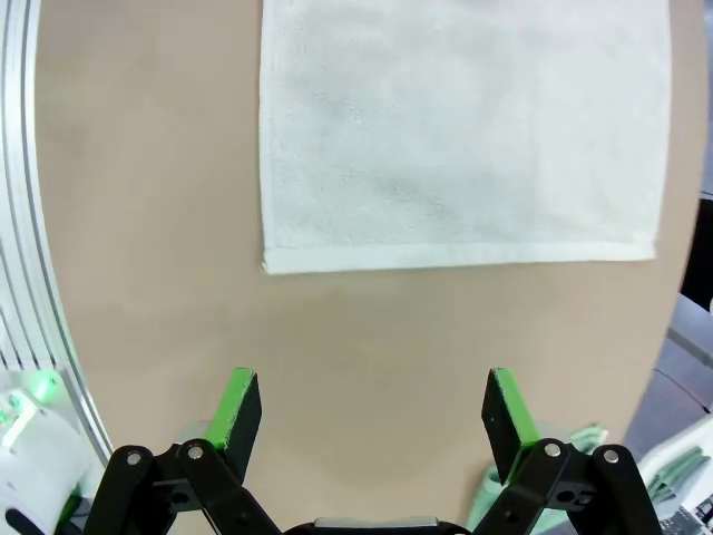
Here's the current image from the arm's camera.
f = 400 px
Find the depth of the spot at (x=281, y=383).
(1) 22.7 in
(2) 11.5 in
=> (2) 11.5 in
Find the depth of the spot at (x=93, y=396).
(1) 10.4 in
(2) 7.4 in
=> (1) 10.4 in
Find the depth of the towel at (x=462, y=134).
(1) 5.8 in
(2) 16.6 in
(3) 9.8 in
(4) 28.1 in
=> (3) 9.8 in
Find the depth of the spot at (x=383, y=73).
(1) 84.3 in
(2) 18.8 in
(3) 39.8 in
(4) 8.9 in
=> (4) 8.9 in
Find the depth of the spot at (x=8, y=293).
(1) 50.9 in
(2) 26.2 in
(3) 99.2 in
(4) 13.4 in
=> (4) 13.4 in
